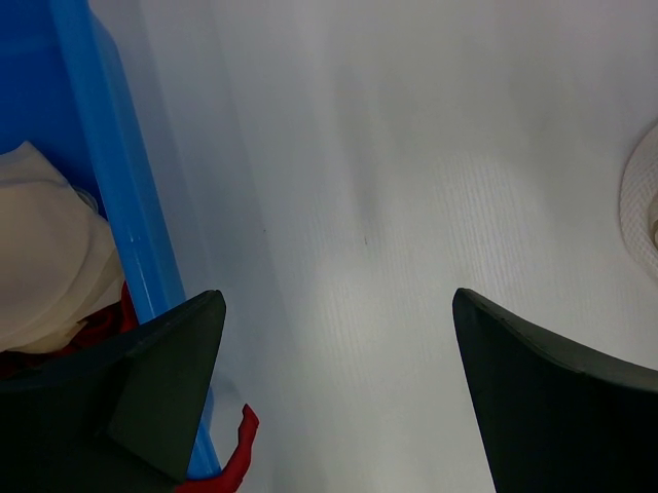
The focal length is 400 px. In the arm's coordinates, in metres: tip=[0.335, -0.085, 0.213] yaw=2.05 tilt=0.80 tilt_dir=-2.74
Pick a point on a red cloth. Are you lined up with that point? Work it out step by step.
Red cloth: at (231, 475)
Spot straight below the gripper: (322, 253)
Offset right in the image ≈ -0.059 m
Offset up in the image ≈ -0.124 m
Image right, in the arm's axes = (cos(yaw), sin(yaw)) = (cos(2.05), sin(2.05)) = (-0.461, 0.887)
Image up, in the arm's axes = (-sin(yaw), cos(yaw)) = (-0.887, -0.461)
Move = offset right × image right + offset up × image up = -0.059 × (-0.461, 0.887) + (-0.124) × (-0.887, -0.461) = (0.137, 0.005) m
New position = tip + move = (0.335, -0.085) + (0.137, 0.005) = (0.472, -0.080) m
Length of the move = √(0.137² + 0.005²) = 0.137 m
Lined up (within 0.02 m)? 0.137 ≥ 0.02, so no
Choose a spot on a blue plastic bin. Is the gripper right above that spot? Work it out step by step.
Blue plastic bin: at (89, 146)
Spot straight below the gripper: (322, 253)
Offset right in the image ≈ -0.120 m
Offset up in the image ≈ 0.068 m
Image right, in the arm's axes = (cos(yaw), sin(yaw)) = (cos(2.05), sin(2.05)) = (-0.461, 0.887)
Image up, in the arm's axes = (-sin(yaw), cos(yaw)) = (-0.887, -0.461)
Move = offset right × image right + offset up × image up = -0.120 × (-0.461, 0.887) + 0.068 × (-0.887, -0.461) = (-0.005, -0.138) m
New position = tip + move = (0.335, -0.085) + (-0.005, -0.138) = (0.330, -0.223) m
Length of the move = √((-0.005)² + (-0.138)²) = 0.138 m
Lined up (within 0.02 m)? 0.138 ≥ 0.02, so no
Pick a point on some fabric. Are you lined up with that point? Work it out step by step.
Fabric: at (60, 266)
Spot straight below the gripper: (322, 253)
Offset right in the image ≈ -0.186 m
Offset up in the image ≈ -0.002 m
Image right, in the arm's axes = (cos(yaw), sin(yaw)) = (cos(2.05), sin(2.05)) = (-0.461, 0.887)
Image up, in the arm's axes = (-sin(yaw), cos(yaw)) = (-0.887, -0.461)
Move = offset right × image right + offset up × image up = -0.186 × (-0.461, 0.887) + (-0.002) × (-0.887, -0.461) = (0.088, -0.164) m
New position = tip + move = (0.335, -0.085) + (0.088, -0.164) = (0.423, -0.249) m
Length of the move = √(0.088² + (-0.164)²) = 0.186 m
Lined up (within 0.02 m)? 0.186 ≥ 0.02, so no
